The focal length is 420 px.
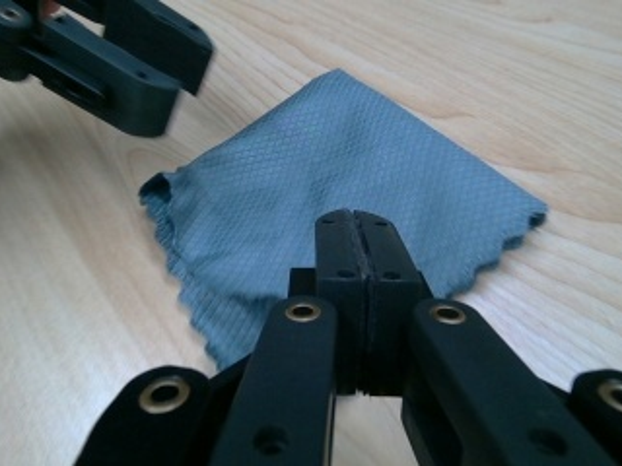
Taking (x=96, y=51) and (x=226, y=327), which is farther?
(x=226, y=327)

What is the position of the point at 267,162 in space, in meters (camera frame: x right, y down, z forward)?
(-0.019, -0.031, 0.183)

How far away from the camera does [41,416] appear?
0.143 metres

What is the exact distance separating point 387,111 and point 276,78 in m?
0.078

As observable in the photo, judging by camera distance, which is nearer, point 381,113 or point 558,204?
point 558,204

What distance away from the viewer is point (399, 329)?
74mm

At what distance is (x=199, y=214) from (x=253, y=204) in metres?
0.023

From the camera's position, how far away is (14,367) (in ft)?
0.506

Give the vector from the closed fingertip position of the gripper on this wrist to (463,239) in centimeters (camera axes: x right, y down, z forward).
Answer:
(4.6, -0.6, 4.3)

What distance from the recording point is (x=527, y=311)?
0.142m

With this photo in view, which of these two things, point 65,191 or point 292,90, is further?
point 292,90

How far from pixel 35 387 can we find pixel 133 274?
0.051 m

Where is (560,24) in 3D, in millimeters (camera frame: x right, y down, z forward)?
(140, -117, 234)

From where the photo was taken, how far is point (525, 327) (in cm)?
13.9

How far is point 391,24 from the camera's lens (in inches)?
10.02

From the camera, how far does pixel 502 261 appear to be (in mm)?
154

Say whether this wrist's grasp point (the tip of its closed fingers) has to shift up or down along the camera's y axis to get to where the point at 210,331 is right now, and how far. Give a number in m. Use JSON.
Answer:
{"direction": "down", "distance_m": 0.025}

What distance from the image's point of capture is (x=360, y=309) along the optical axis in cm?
7.5

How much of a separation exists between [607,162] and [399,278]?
0.154m

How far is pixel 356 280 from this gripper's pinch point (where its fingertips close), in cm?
3.9

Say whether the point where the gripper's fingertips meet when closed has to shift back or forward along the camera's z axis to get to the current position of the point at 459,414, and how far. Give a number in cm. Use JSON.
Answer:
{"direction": "back", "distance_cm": 6.0}

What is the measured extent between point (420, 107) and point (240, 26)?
142mm

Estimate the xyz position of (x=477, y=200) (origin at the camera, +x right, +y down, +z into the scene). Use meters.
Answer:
(0.064, -0.012, 0.162)

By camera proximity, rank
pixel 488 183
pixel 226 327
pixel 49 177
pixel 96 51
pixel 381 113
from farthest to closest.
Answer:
1. pixel 49 177
2. pixel 381 113
3. pixel 488 183
4. pixel 226 327
5. pixel 96 51

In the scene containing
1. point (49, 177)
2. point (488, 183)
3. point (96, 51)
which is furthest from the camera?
point (49, 177)

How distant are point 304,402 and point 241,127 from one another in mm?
186

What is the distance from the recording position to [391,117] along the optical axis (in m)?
0.189
